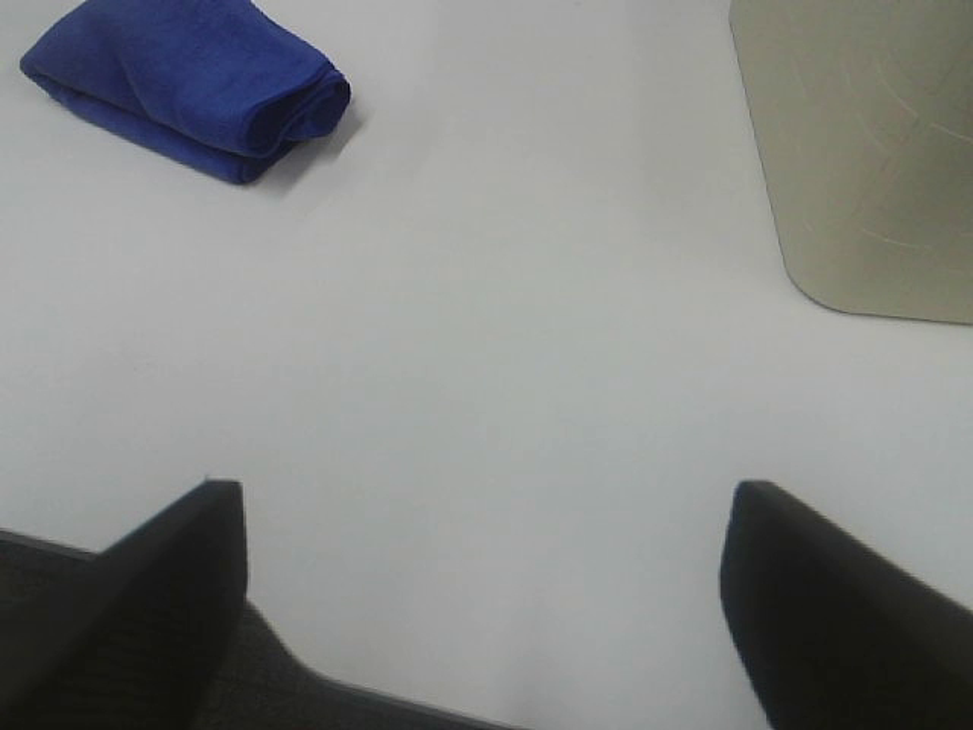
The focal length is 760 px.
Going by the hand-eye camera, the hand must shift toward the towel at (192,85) up.
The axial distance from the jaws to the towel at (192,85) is 36.8 centimetres.
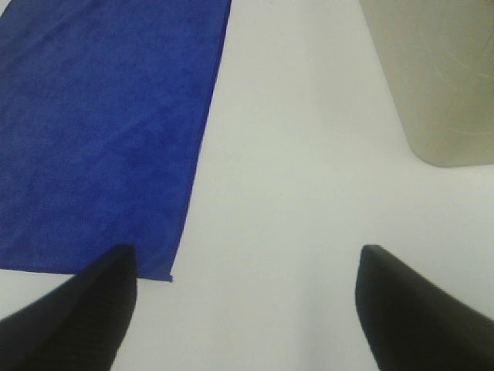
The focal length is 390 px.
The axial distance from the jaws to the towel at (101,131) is 31.2 centimetres.
